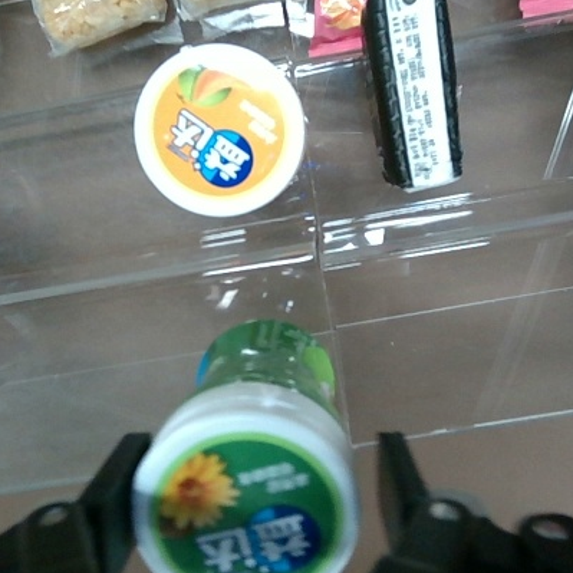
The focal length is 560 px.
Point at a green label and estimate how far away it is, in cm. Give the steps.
Location: (249, 490)
Edges: (151, 517), (342, 517)
Apparent size = 342 - 151 = 191 px
Physical size ≈ 4.4 cm
Depth = focal length × physical size / apparent size = 560 × 4.4 / 191 = 12.9 cm
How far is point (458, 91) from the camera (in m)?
0.33
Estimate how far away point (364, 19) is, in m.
0.21
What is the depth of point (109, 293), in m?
0.21
